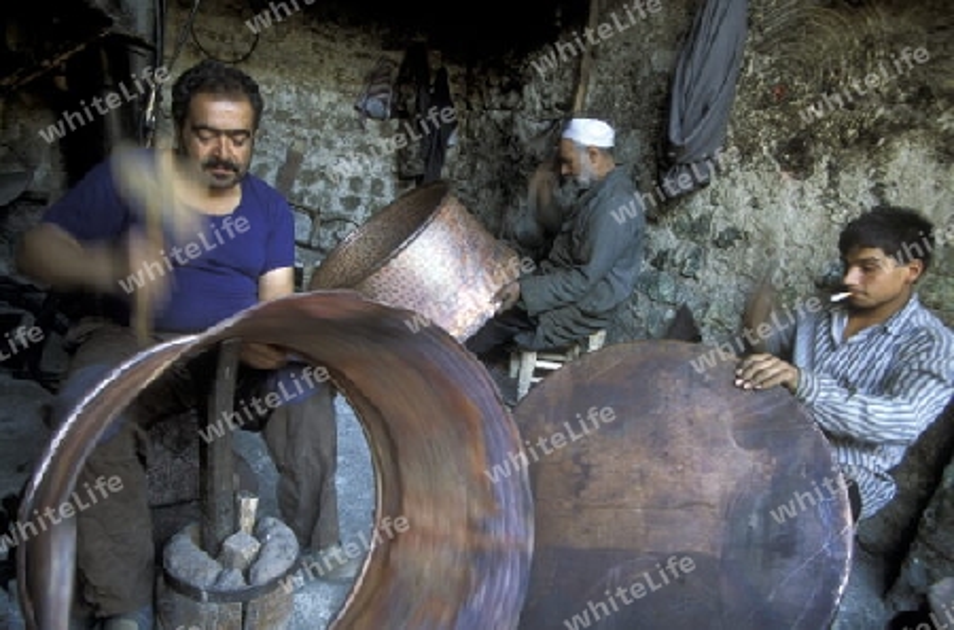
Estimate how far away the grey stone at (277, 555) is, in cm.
205.3
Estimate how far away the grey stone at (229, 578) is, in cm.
194.5
